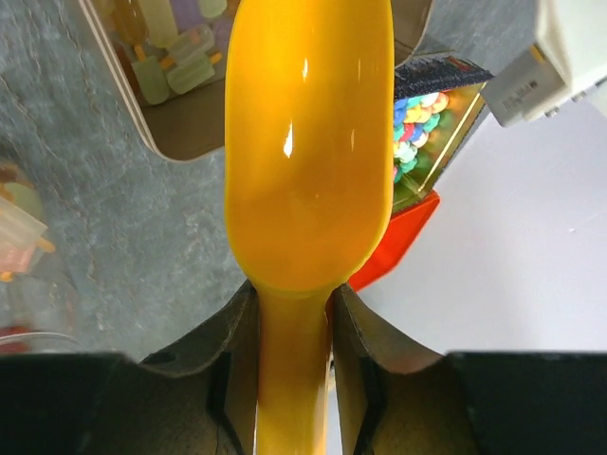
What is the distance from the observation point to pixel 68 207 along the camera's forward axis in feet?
0.779

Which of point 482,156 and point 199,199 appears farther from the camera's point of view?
point 482,156

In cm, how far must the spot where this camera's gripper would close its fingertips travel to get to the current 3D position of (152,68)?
14.6

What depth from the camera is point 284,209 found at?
0.129 metres

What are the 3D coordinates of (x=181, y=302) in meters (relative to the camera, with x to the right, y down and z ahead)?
(-0.132, 0.082, 0.407)

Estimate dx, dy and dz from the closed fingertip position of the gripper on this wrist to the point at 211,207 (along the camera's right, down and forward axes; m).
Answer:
(-0.076, -0.039, 0.175)

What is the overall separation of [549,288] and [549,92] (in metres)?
0.498

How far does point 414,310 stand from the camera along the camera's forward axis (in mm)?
725

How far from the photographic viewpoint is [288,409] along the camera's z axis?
125 mm

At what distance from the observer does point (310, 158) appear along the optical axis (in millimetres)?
126

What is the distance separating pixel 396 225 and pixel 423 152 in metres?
0.153

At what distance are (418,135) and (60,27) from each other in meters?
0.356

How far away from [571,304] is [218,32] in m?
0.589

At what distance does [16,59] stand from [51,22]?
2.3cm

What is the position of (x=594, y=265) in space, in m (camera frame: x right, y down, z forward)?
(0.403, 0.052, 0.506)

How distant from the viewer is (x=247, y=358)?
0.089 meters

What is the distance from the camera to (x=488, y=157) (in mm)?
578

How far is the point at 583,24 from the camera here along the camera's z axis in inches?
5.64

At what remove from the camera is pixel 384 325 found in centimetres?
9.3

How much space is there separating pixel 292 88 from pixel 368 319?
7.8 centimetres

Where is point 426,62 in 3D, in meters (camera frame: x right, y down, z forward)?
(0.114, -0.153, 0.338)

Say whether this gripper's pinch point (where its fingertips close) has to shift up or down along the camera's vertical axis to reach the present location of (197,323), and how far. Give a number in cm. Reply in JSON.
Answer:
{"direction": "down", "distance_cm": 10.0}

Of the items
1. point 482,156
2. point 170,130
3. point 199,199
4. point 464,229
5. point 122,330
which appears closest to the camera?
point 170,130

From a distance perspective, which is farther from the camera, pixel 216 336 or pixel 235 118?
pixel 235 118

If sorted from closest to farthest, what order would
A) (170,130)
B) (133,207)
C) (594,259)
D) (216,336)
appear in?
(216,336) → (170,130) → (133,207) → (594,259)

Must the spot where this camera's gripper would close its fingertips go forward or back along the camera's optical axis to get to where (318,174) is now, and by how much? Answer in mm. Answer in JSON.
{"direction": "back", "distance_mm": 23}

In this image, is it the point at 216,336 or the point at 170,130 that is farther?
the point at 170,130
